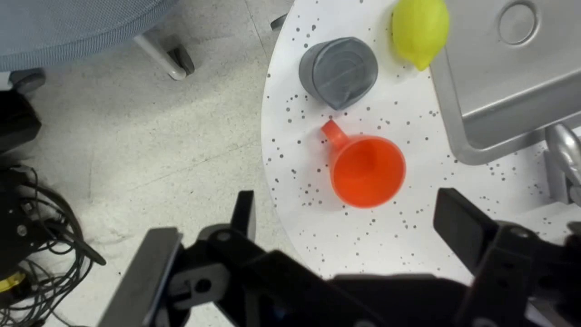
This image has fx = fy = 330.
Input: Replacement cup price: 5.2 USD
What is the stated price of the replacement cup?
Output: The stated price of the replacement cup is 5.2 USD.
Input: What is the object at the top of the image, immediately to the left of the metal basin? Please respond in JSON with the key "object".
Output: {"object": "lemon"}
Input: nearer the camera? pixel (519, 260) or pixel (294, 89)
Reply in plain English.
Output: pixel (519, 260)
Input: does pixel (302, 294) sit closer to the lens than pixel (177, 77) does
Yes or no?
Output: Yes
Input: Which has the larger distance to the camera, the counter located at (386, 241) or the lemon located at (420, 29)? Reply in plain English.
Output: The more distant is the counter.
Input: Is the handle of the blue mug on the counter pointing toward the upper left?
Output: The mug's handle does point toward the upper left, but the mug is orange-red rather than blue.
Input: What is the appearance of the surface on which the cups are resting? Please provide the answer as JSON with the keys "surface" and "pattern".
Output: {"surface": "white countertop", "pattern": "dark speckles"}
Input: How much distance separates the camera from pixel (350, 60)? Reply in plain English.
Output: About 8.9 in from the camera.
